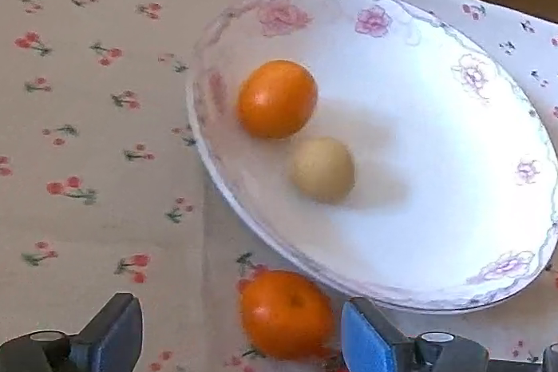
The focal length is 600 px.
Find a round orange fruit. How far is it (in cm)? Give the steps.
Position in the image: (280, 95)
Opposite edges: (238, 99), (317, 99)
Apparent span = 317 - 238 = 79 px
Physical span ~ 3.5 cm
Distance from the camera = focal length * physical span / apparent span = 600 * 3.5 / 79 = 26.6 cm
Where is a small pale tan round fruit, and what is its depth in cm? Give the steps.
Position in the image: (320, 170)
Opposite edges: (322, 137), (322, 202)
Apparent span = 202 - 137 = 65 px
Physical span ~ 2.7 cm
Distance from the camera = focal length * physical span / apparent span = 600 * 2.7 / 65 = 24.9 cm
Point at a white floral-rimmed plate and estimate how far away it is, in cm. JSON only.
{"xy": [449, 221], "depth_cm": 26.7}
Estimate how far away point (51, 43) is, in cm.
27.7
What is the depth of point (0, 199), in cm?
22.0
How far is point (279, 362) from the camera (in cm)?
21.5
